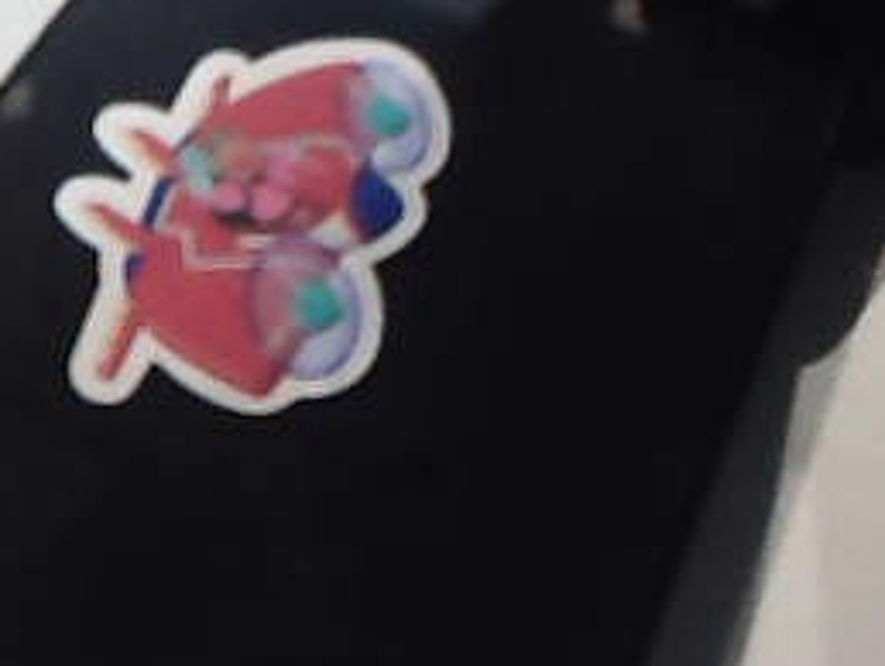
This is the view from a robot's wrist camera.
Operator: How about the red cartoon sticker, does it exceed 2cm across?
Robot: Yes
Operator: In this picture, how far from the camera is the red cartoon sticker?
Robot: Approximately 15.1cm
